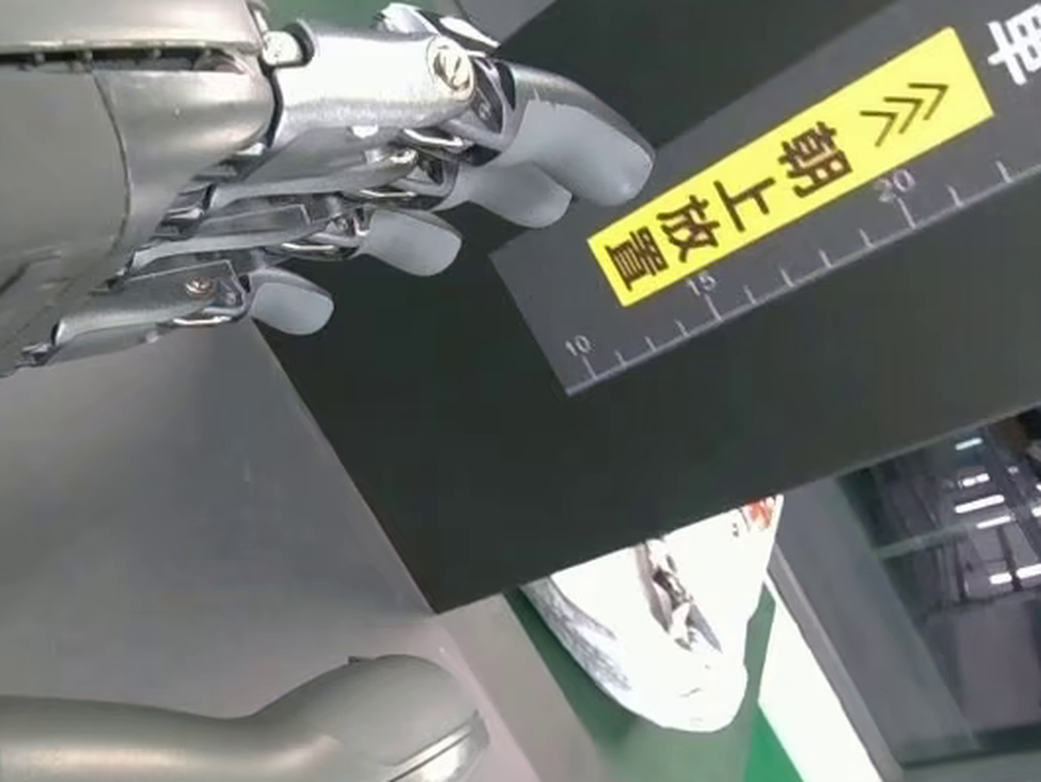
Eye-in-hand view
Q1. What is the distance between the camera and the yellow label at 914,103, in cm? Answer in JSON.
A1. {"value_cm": 19.8}

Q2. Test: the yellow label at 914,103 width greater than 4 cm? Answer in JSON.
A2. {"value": false}

